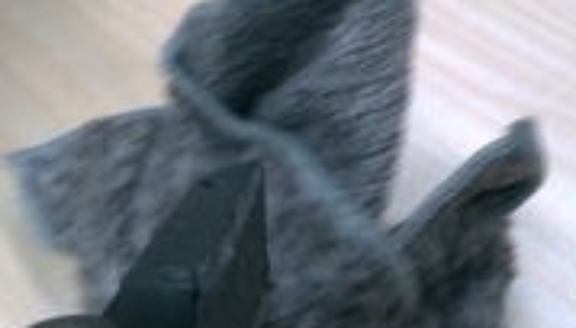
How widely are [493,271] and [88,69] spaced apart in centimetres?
16.8

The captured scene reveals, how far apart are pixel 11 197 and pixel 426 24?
156 millimetres

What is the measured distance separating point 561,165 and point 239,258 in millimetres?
162

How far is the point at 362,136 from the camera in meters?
0.169

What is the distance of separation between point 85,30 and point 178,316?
0.750 ft

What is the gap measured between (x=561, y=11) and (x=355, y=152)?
0.133m

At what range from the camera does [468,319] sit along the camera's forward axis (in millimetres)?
173

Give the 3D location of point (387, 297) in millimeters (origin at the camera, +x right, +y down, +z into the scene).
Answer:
(22, 29, 150)

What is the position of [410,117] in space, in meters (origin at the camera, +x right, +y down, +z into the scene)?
(0.042, -0.016, 0.235)

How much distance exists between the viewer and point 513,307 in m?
0.192

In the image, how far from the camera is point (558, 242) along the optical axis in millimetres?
201

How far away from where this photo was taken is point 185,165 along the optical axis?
185 millimetres

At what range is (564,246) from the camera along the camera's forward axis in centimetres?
20.0

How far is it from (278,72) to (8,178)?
11.4 cm

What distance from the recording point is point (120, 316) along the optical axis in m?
0.073

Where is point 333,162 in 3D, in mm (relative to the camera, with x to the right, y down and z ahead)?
(12, 0, 172)

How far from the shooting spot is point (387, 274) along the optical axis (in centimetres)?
14.5

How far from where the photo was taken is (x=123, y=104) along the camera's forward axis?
0.256m
